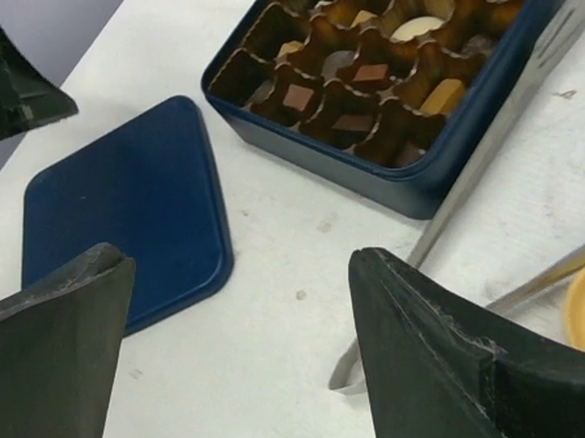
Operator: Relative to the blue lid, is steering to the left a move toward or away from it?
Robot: Toward
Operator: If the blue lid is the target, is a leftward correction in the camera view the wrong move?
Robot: No
